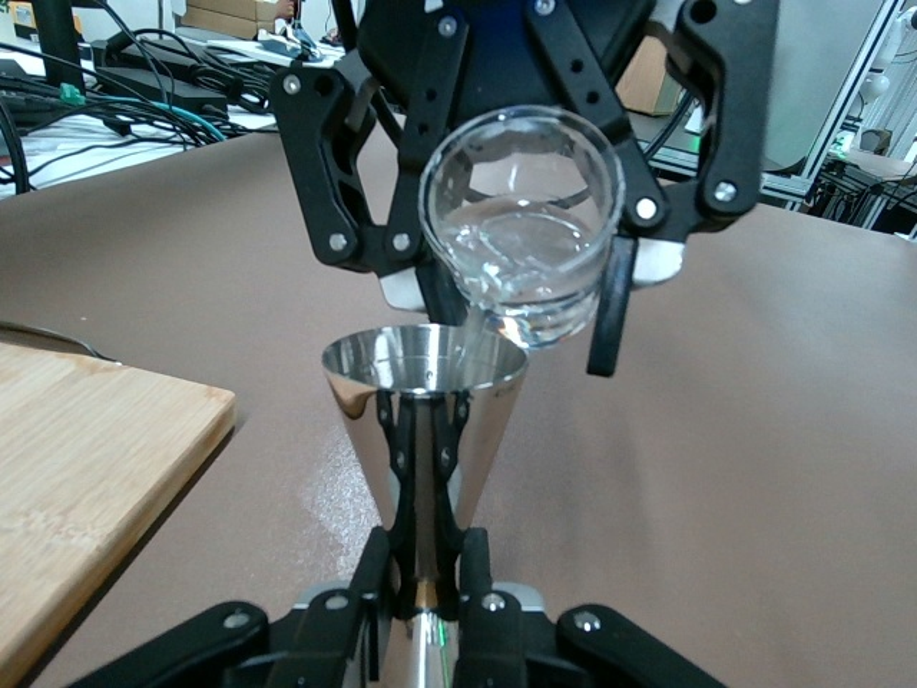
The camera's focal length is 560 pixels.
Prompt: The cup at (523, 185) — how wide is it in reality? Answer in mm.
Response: It measures about 54 mm.

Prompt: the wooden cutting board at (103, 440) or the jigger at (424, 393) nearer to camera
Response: The jigger, by the look of it.

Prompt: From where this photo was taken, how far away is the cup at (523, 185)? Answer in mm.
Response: I'd estimate 163 mm.

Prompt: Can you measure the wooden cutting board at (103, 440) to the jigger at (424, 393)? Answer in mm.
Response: Roughly 181 mm in a straight line.

